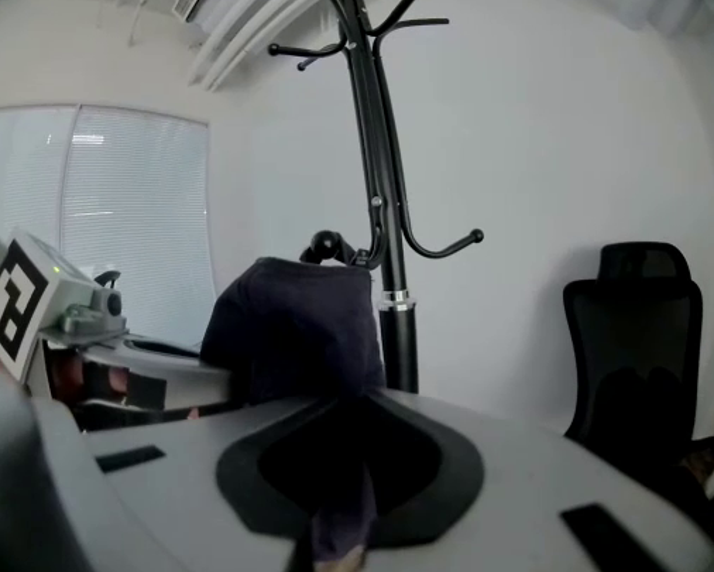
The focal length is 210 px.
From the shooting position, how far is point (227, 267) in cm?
155.9

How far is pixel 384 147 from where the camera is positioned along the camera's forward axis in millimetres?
235

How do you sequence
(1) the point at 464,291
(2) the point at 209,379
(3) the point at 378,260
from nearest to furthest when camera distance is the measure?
(2) the point at 209,379
(3) the point at 378,260
(1) the point at 464,291

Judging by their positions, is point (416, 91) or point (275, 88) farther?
point (275, 88)

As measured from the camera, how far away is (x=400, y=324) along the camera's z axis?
0.264 meters

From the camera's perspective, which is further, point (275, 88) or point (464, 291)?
point (275, 88)

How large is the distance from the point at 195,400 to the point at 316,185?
3.970 feet

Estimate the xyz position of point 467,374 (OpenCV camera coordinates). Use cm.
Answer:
(48.1, 38.7, 83.2)

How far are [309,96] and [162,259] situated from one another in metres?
1.501

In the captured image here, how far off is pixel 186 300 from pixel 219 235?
0.568m

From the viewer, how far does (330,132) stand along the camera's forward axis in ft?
3.329

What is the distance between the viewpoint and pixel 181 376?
0.090 meters

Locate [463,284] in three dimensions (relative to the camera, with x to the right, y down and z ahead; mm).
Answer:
(424, -4, 800)

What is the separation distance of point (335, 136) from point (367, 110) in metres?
0.978

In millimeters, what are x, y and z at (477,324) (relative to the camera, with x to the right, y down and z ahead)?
(485, 155, 789)

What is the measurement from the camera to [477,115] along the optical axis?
0.635 metres

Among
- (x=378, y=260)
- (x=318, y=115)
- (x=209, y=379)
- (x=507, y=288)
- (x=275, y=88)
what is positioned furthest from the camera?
(x=275, y=88)

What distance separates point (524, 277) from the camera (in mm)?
670

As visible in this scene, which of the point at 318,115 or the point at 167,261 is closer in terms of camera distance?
the point at 318,115

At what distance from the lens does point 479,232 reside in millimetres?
278

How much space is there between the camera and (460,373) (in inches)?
33.48

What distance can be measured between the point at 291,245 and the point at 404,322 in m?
1.176

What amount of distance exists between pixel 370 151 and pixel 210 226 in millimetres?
1712
